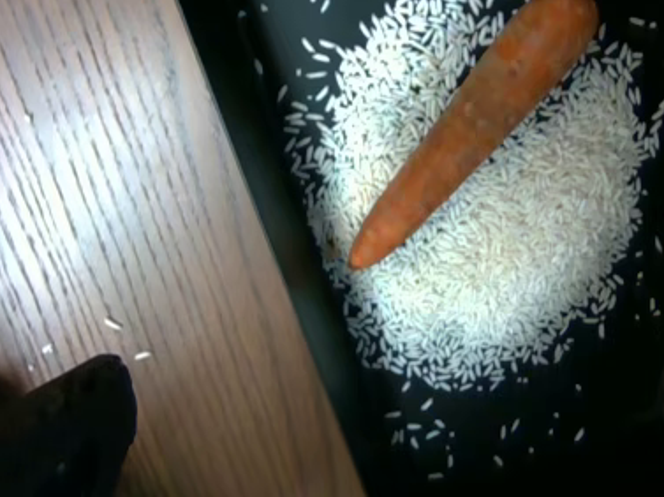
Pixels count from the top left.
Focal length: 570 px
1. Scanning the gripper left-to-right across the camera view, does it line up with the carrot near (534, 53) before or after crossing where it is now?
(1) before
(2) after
2
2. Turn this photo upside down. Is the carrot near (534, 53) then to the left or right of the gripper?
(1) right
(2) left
2
